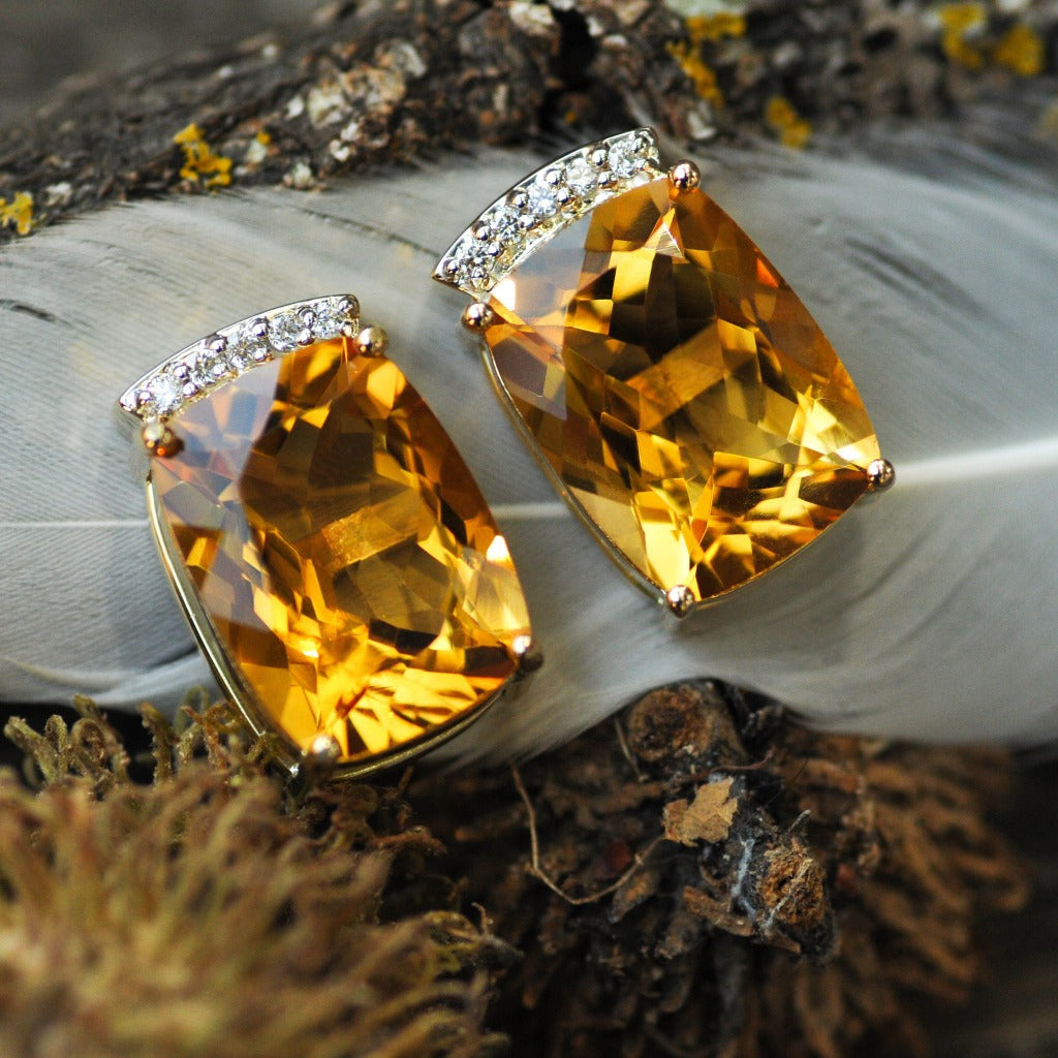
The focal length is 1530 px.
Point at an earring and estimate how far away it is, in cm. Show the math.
Position in the image: (662, 370)
Edges: (527, 180), (794, 553)
Apparent size = sqrt((794 - 527)**2 + (553 - 180)**2) = 459 px
Physical size ~ 1.6 cm
Depth = focal length * physical size / apparent size = 1530 * 1.6 / 459 = 5.3 cm
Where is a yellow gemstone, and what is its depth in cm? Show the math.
Position in the image: (342, 552)
Edges: (247, 373), (434, 733)
Apparent size = sqrt((434 - 247)**2 + (733 - 373)**2) = 406 px
Physical size ~ 1.4 cm
Depth = focal length * physical size / apparent size = 1530 * 1.4 / 406 = 5.3 cm
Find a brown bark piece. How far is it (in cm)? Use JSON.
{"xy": [702, 814], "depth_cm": 5.3}
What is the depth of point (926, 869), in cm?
6.2
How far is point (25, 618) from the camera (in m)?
0.06
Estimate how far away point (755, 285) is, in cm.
5.4
